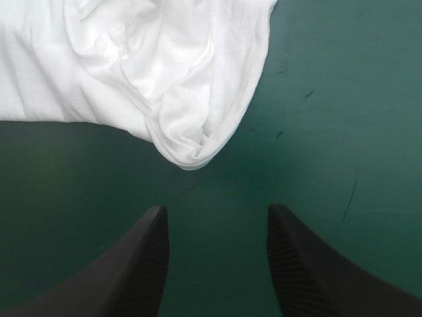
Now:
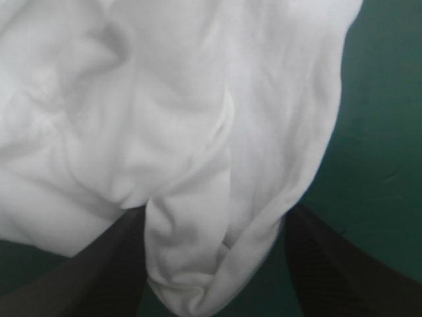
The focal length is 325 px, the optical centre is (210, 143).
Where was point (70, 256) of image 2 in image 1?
[121, 130]
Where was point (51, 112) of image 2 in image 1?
[120, 48]
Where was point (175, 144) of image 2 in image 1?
[185, 64]
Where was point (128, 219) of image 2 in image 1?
on the gripper
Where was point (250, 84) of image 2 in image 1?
[228, 35]
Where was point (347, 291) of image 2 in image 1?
on the gripper
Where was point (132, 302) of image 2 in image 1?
on the gripper
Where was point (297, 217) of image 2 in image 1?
on the gripper
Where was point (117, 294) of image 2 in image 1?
on the gripper
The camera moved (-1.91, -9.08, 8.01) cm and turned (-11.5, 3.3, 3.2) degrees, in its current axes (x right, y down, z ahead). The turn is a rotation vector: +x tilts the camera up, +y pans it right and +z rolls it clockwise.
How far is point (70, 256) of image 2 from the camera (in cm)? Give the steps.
Match in image 1: (121, 130)
Lens distortion: small
Corrected for the turn = (121, 130) rotated by (11.5, -3.3, -3.2) degrees = (95, 68)
Parallax in y = 68 - 256 = -188 px
Pixels from centre = 68 - 143 = -75 px
Depth = (focal length * move down - pixels from centre * move ahead) / parallax = (325 * (-9.08) - (-75) * 8.01) / (-188) = (-2951 - (-600.75)) / (-188) = -2350.25 / (-188) = 12.5 cm
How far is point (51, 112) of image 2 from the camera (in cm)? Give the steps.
Match in image 1: (120, 48)
Lens distortion: small
Corrected for the turn = (120, 48) rotated by (11.5, -3.3, -3.2) degrees = (83, -25)
Parallax in y = -25 - 112 = -137 px
Pixels from centre = -25 - 143 = -168 px
Depth = (focal length * move down - pixels from centre * move ahead) / parallax = (325 * (-9.08) - (-168) * 8.01) / (-137) = (-2951 - (-1345.68)) / (-137) = -1605.32 / (-137) = 11.7 cm
